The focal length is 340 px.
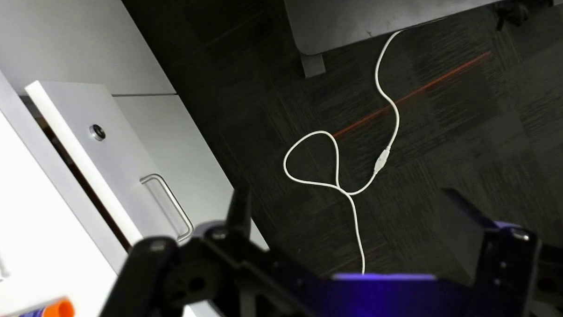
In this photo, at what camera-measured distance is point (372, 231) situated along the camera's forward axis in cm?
133.1

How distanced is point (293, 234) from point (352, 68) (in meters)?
0.654

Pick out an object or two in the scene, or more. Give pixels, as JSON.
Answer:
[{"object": "white cable", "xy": [356, 230]}]

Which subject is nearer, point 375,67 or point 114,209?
point 114,209

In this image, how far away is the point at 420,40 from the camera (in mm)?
1180

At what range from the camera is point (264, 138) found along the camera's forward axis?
1236 millimetres

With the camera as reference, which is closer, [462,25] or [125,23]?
[125,23]

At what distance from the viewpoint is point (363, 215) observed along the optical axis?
1.315 meters

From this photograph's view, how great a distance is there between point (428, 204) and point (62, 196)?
1.241m

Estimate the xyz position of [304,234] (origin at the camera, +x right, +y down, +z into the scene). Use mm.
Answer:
(89, 294, 1325)

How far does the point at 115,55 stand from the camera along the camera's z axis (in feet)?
2.559

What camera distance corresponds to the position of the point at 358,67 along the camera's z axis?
119.4 cm

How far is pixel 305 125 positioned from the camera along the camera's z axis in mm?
1231

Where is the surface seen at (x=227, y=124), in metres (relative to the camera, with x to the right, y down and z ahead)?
(-0.193, -0.121, 1.222)

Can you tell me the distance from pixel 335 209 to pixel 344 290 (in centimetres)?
125.0

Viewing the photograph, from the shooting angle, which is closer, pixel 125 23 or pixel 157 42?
pixel 125 23

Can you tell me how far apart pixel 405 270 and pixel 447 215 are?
1.363m

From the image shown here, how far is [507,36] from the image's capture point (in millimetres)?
1182
